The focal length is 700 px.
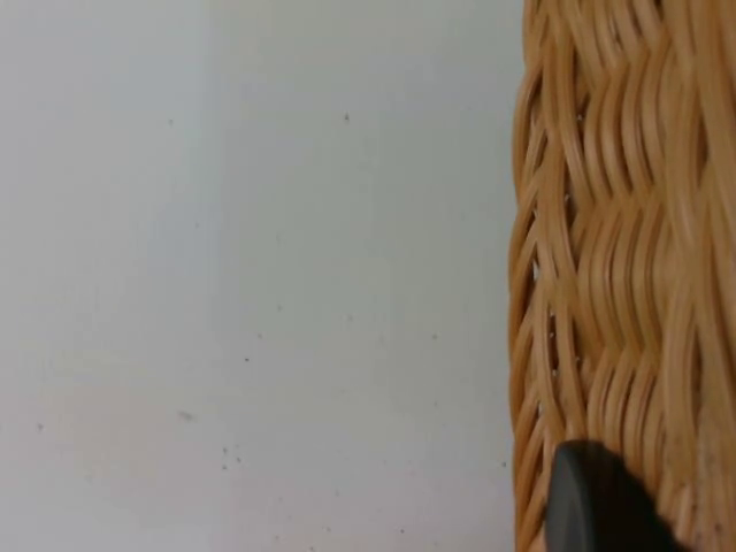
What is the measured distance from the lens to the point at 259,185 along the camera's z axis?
16.6 cm

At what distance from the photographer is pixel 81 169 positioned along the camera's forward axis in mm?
153

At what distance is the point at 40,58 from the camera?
0.15 metres

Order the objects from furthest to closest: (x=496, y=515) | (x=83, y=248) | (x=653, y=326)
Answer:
(x=496, y=515), (x=83, y=248), (x=653, y=326)

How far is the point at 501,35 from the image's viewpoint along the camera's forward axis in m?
0.19

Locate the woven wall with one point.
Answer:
(622, 230)

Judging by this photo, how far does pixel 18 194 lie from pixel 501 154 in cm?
11.6

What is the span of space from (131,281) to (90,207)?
18 millimetres

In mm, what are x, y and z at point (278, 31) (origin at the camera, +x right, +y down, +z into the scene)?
(-22, -61, 169)

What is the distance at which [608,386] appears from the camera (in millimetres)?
111

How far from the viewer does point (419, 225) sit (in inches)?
7.03

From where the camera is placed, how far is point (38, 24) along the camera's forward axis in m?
0.15

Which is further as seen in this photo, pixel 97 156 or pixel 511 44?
pixel 511 44

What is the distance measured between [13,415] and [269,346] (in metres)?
0.05

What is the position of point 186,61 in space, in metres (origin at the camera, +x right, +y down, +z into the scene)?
(-0.042, -0.052, 0.162)

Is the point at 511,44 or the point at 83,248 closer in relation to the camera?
the point at 83,248

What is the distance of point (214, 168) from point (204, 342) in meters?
0.04

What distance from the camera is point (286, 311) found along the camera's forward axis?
6.54 inches
